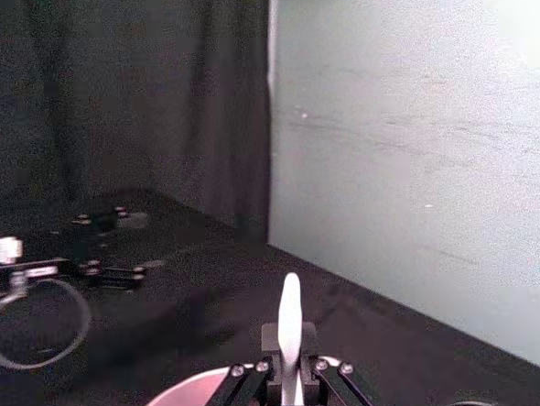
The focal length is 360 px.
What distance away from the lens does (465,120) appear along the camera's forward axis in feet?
2.143

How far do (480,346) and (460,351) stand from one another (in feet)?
0.093

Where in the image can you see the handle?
(290, 321)

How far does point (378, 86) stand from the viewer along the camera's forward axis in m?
0.739

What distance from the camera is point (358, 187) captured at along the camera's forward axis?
2.721ft

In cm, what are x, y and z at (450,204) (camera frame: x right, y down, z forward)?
(35.2, 0.4, 70.7)

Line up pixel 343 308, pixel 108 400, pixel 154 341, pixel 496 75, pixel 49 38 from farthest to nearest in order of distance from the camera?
1. pixel 49 38
2. pixel 496 75
3. pixel 343 308
4. pixel 154 341
5. pixel 108 400

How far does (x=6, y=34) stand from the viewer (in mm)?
613

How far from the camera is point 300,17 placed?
812 millimetres

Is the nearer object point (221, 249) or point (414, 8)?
point (221, 249)

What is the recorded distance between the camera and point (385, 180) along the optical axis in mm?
780

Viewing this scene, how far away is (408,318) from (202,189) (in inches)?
24.81

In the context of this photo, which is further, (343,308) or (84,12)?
(84,12)

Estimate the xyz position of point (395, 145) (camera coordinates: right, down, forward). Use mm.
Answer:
(260, -119, 748)

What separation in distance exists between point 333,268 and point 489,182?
0.417 m

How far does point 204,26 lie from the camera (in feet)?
2.621

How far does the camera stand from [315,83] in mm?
832

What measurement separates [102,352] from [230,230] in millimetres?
330
